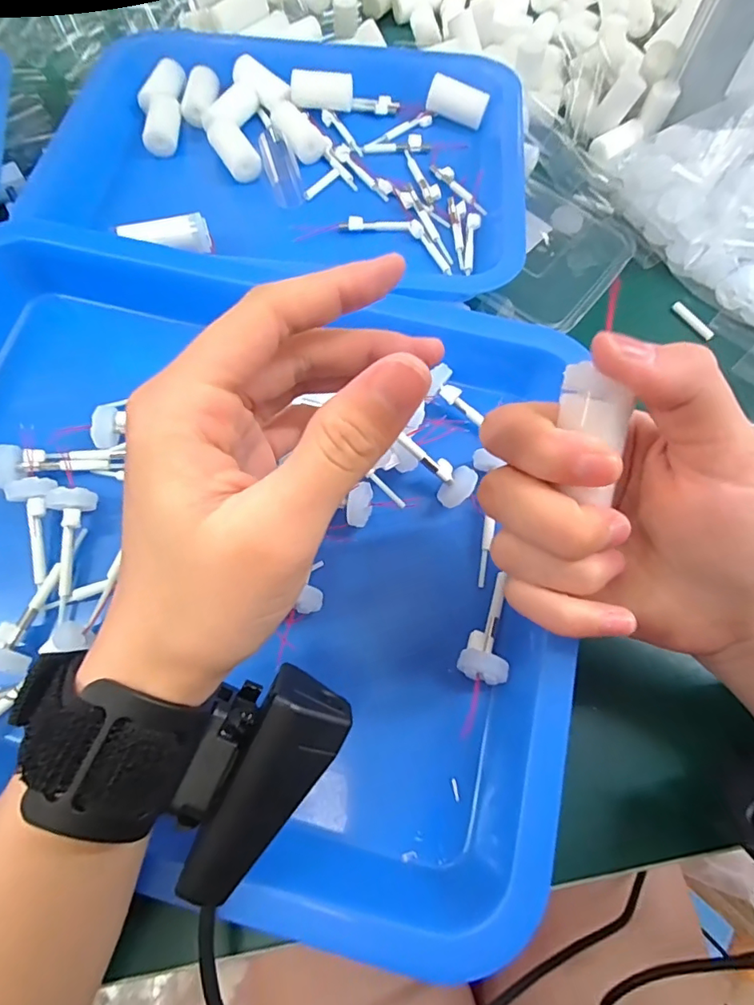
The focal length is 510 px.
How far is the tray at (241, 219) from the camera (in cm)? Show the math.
Endpoints: (34, 166), (523, 207)
Actual span ≈ 32.2 cm
Apparent span = √((523 - 34)² + (207 - 166)²) = 491 px
Depth = focal length · actual span / apparent span = 510 · 32.2 / 491 = 33.4 cm
